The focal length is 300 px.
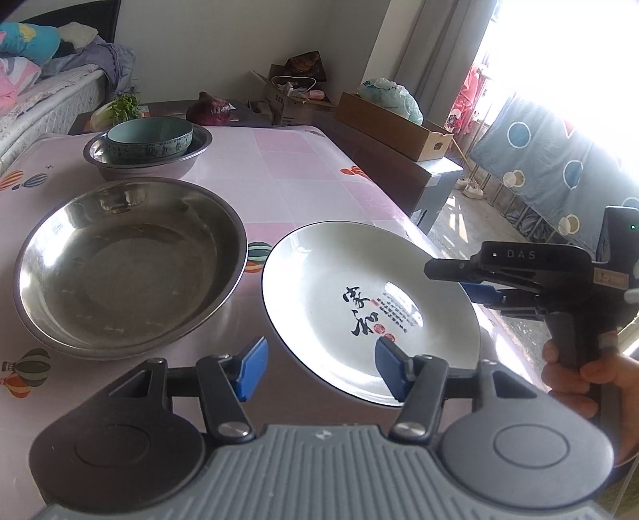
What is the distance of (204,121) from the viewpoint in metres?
0.546

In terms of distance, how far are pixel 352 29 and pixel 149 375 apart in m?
1.882

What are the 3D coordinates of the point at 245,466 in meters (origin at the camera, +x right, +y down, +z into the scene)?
(-0.015, 0.038, 0.048)

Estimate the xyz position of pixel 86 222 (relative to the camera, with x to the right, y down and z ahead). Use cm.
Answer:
(-22.0, -4.8, 21.0)

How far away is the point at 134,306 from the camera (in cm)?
19.0

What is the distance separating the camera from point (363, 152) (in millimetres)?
1030

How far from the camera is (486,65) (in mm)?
1819

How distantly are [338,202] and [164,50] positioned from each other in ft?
5.770

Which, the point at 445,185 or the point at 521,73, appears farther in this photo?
the point at 521,73

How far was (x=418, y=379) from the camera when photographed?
0.083 metres

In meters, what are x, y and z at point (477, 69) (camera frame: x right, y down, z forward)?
(1.336, -1.750, 1.862)

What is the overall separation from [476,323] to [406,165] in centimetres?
82.6

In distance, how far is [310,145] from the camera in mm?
514

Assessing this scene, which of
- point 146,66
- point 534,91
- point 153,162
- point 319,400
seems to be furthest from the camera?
point 534,91

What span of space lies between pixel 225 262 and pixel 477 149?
263.1cm

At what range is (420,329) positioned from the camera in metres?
0.245

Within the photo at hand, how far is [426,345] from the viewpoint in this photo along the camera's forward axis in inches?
9.18

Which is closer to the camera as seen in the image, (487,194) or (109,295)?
(109,295)

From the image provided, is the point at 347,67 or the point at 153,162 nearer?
the point at 153,162

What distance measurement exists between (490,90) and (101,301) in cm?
284.7

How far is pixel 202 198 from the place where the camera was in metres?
0.253

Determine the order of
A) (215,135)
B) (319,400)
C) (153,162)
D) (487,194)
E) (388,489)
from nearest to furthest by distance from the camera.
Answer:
(388,489) → (319,400) → (153,162) → (215,135) → (487,194)

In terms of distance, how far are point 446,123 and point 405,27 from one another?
596 mm
